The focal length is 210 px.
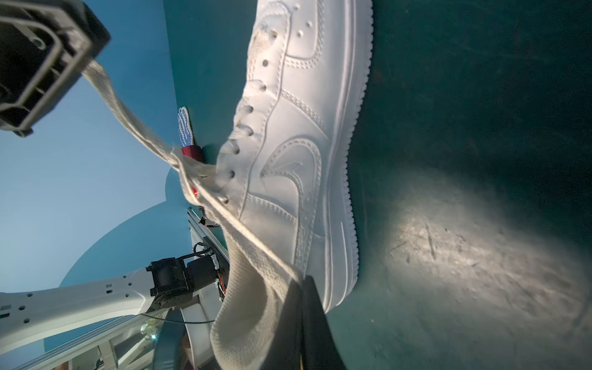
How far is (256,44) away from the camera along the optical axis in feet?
0.39

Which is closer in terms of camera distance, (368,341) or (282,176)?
(282,176)

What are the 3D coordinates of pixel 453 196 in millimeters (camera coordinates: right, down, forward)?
(90, 15, 120)

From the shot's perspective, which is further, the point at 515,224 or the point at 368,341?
the point at 368,341

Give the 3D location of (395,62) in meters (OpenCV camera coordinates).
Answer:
(0.063, -0.064, 0.134)

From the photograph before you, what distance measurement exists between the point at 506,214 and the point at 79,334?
99.5 centimetres

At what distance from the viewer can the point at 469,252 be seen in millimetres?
118

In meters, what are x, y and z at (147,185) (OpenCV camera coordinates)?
(-0.487, 0.050, 0.671)

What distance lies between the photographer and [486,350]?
0.12m

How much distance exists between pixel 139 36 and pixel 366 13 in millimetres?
727

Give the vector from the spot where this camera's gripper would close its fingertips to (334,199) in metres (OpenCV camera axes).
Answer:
(0.028, -0.030, 0.058)

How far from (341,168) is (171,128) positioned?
69.2 cm

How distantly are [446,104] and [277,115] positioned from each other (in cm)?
9.5

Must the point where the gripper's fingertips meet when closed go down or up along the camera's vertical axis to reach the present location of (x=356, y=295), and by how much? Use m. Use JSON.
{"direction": "down", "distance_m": 0.057}

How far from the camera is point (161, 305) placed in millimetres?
403

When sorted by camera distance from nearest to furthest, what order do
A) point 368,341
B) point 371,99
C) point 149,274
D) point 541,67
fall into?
point 541,67
point 371,99
point 368,341
point 149,274

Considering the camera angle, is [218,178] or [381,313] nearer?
[218,178]

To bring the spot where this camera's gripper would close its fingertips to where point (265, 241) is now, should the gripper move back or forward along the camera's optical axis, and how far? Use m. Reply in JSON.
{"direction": "forward", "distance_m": 0.024}

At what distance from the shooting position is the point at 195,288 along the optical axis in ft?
1.49

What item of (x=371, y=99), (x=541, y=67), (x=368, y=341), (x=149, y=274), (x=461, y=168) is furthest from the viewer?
(x=149, y=274)

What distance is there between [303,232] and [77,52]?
136 millimetres

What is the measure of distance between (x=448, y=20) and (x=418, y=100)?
0.128 feet

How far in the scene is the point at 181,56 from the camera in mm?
524

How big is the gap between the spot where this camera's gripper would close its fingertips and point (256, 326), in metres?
0.08

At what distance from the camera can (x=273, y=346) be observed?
0.06 meters

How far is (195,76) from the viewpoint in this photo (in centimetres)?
45.4

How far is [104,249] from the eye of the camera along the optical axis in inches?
24.79
